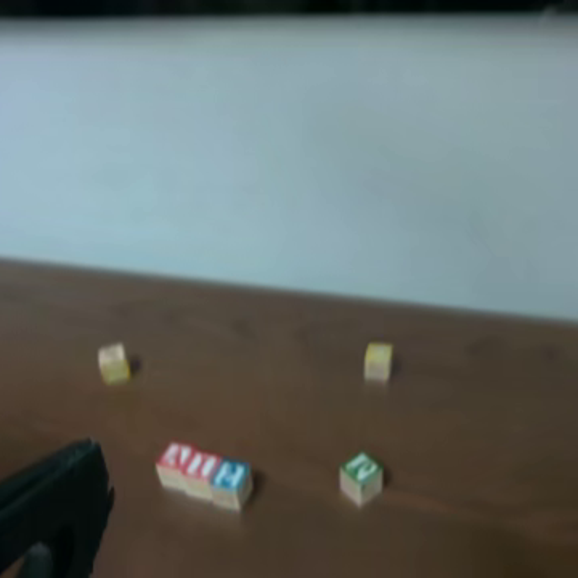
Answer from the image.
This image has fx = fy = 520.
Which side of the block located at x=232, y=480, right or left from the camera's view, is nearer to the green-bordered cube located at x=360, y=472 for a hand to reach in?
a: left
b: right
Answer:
b
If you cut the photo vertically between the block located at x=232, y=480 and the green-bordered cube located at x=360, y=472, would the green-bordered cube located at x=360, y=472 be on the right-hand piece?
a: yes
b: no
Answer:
a
